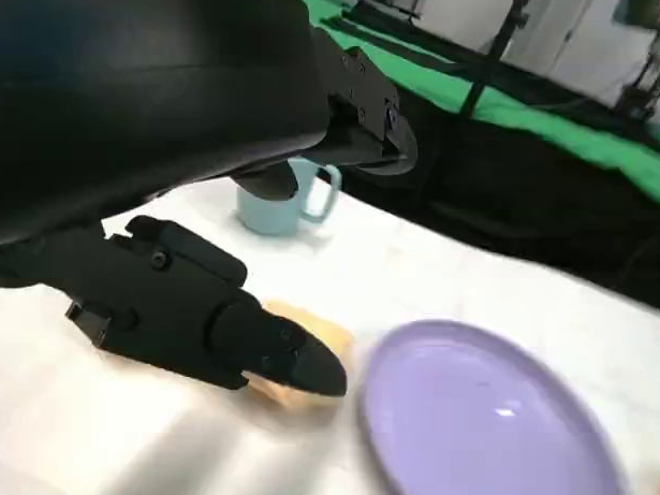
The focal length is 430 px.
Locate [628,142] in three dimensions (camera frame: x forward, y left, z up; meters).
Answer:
(0.935, -0.675, 0.239)

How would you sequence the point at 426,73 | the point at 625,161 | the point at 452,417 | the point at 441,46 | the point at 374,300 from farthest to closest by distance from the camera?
the point at 441,46 > the point at 426,73 > the point at 625,161 > the point at 374,300 > the point at 452,417

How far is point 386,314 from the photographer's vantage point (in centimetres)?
40.9

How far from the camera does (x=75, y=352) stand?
287 millimetres

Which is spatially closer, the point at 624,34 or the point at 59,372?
the point at 59,372

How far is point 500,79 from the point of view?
1021mm

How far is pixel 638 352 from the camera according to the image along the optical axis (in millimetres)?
469

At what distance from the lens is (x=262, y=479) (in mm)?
254

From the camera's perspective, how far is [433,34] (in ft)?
4.07

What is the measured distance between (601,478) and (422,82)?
30.06 inches

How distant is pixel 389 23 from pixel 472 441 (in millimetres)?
1235

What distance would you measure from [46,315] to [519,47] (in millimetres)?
1800

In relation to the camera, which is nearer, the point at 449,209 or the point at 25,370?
the point at 25,370

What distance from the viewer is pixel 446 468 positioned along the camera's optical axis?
28.7 centimetres

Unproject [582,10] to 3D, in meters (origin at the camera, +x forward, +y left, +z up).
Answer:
(1.514, -0.925, 0.874)

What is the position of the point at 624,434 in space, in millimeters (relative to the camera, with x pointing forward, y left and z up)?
(363, -257, -164)

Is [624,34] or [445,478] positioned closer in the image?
[445,478]

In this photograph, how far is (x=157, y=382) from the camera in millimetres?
286

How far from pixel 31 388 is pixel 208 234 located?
210mm

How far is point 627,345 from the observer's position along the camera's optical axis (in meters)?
0.47

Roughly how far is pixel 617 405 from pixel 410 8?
1.75 metres

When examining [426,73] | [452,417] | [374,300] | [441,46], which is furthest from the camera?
[441,46]

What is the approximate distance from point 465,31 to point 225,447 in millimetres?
1786
